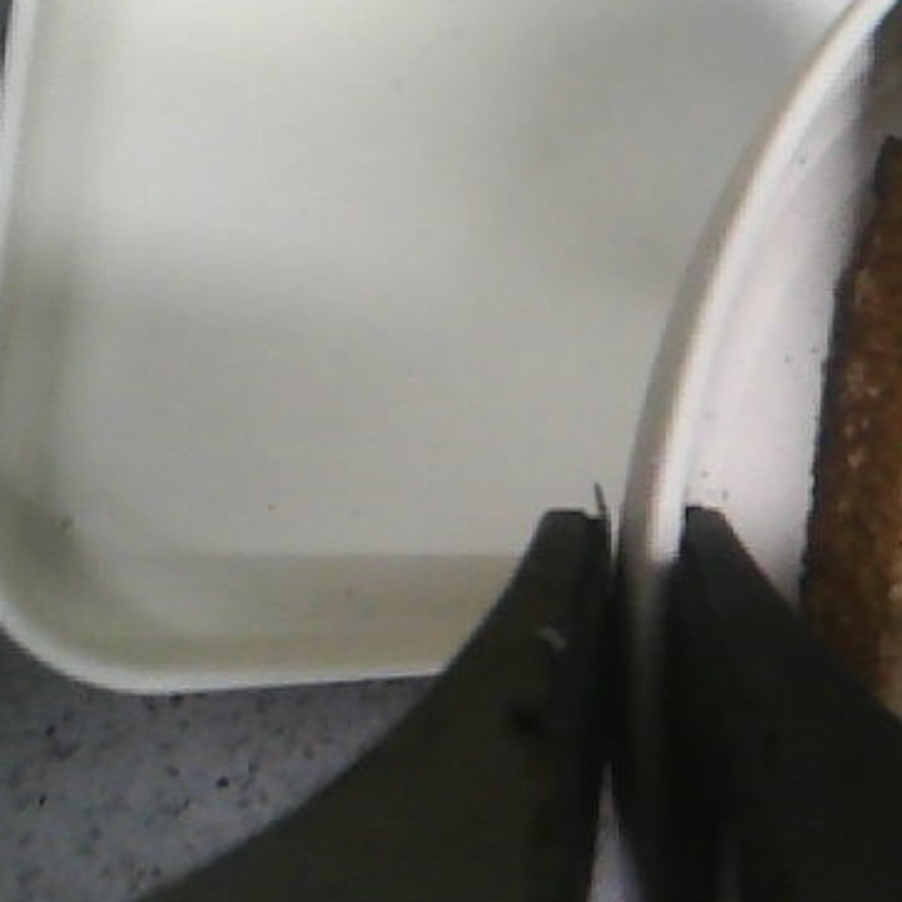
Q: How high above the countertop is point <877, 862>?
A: 15.8cm
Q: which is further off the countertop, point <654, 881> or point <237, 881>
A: point <237, 881>
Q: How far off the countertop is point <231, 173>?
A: 0.0cm
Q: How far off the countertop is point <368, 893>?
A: 14.4cm
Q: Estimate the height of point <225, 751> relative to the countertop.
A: 0.0cm
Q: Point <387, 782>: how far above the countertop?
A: 13.4cm
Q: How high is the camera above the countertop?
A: 20.3cm
